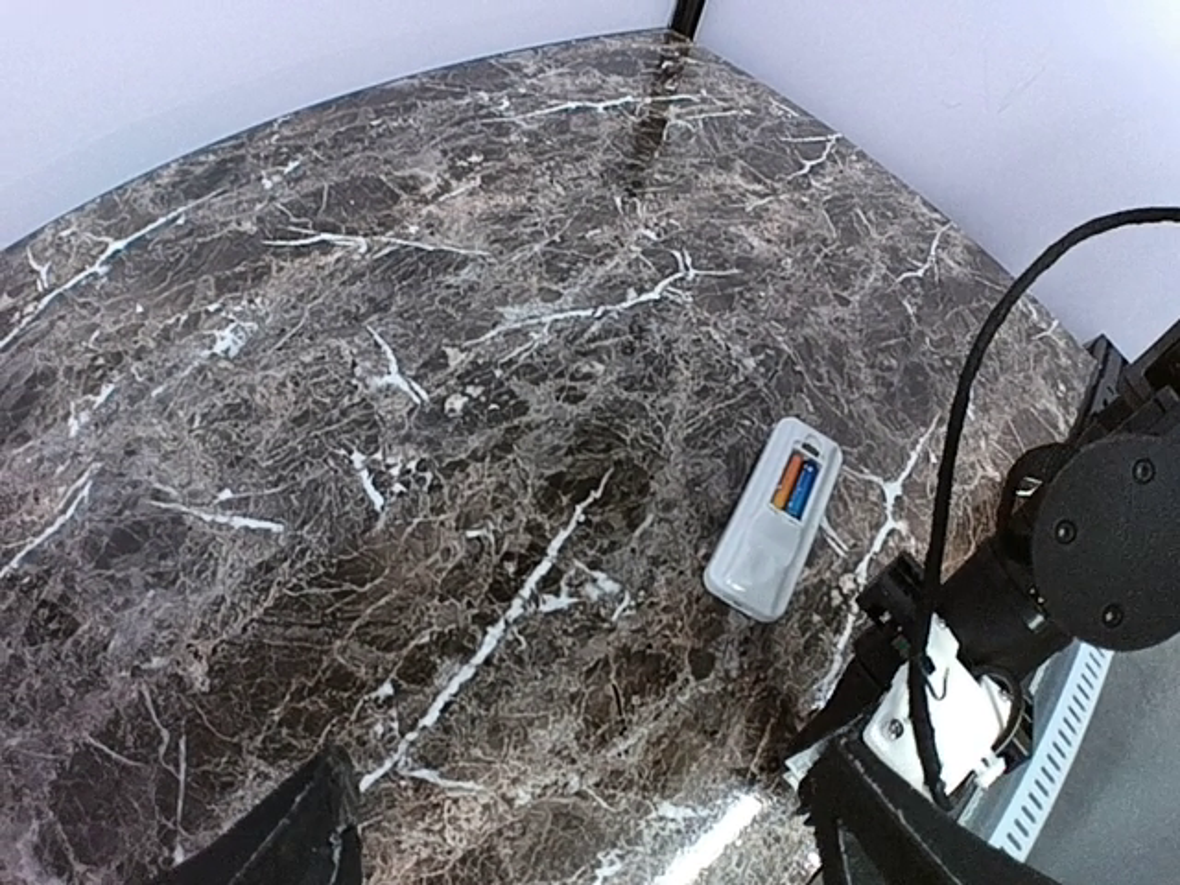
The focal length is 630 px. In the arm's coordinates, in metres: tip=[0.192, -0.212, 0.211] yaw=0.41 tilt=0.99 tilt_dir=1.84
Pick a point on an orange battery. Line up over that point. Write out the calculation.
Orange battery: pixel (788, 478)
Going straight down, the gripper lands at: (500, 793)
Offset right in the image ≈ 0.161 m
Offset up in the image ≈ 0.170 m
Image right, in the arm's axes = (cos(yaw), sin(yaw)) = (cos(0.41), sin(0.41)) = (0.917, 0.399)
Image up, in the arm's axes = (-sin(yaw), cos(yaw)) = (-0.399, 0.917)
Move = offset right × image right + offset up × image up = 0.161 × (0.917, 0.399) + 0.170 × (-0.399, 0.917) = (0.080, 0.220) m
New position = tip + move = (0.192, -0.212) + (0.080, 0.220) = (0.272, 0.008) m
Distance to move = √(0.080² + 0.220²) = 0.234 m
Lined up already (within 0.02 m)? 0.234 ≥ 0.02, so no
